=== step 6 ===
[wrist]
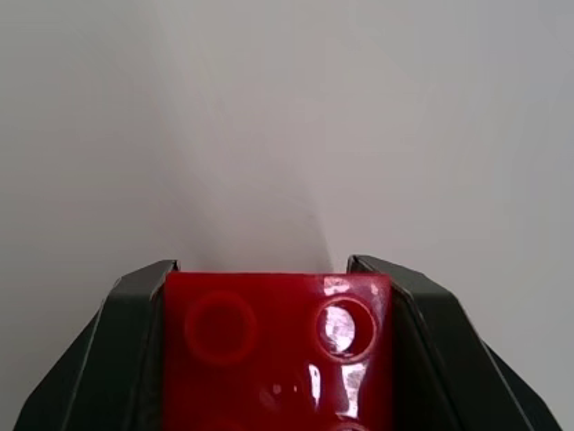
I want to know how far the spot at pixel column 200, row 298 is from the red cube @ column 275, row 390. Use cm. 1.6 cm
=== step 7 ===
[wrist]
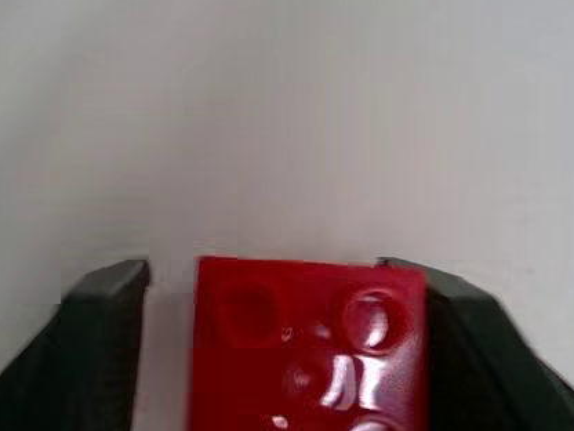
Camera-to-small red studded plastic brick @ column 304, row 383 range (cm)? 7.7 cm
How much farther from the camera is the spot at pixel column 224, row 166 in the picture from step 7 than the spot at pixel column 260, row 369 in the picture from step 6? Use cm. 4.6 cm
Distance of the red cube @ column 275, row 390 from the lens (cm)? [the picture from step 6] 7.2 cm
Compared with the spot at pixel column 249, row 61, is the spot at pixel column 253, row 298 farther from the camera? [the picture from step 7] no
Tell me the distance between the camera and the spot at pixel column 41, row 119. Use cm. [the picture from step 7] 11.7 cm
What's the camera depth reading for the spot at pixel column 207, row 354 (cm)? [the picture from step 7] 7.6 cm
